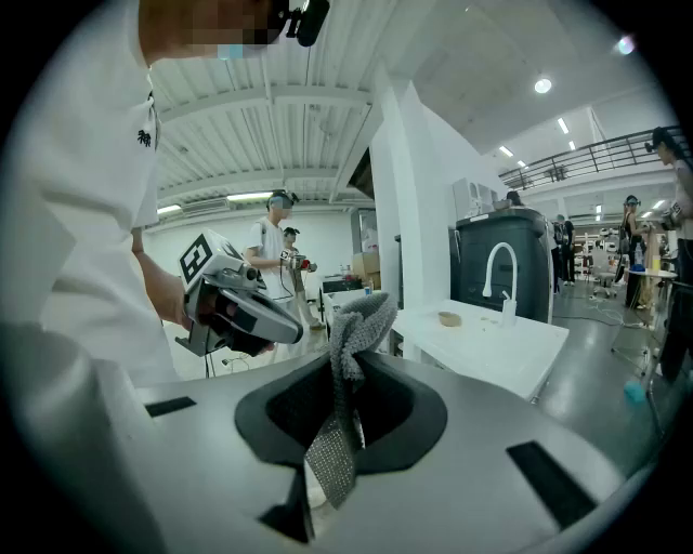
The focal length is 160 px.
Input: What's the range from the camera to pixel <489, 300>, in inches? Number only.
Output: 32.9
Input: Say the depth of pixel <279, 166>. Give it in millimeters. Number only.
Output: 2564
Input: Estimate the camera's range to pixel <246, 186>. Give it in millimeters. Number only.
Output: 2846
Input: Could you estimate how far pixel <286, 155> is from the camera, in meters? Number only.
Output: 2.317
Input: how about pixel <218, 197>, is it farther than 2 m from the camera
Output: Yes.
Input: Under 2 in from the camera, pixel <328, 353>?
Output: No.
